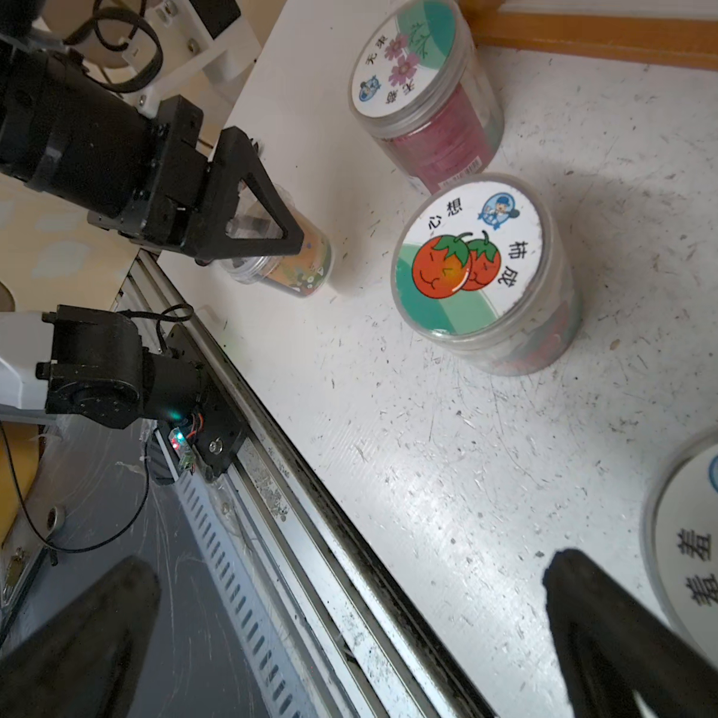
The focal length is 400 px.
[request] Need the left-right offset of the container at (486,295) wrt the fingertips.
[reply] 2.5 inches to the right.
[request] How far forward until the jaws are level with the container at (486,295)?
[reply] Approximately 4.4 inches.
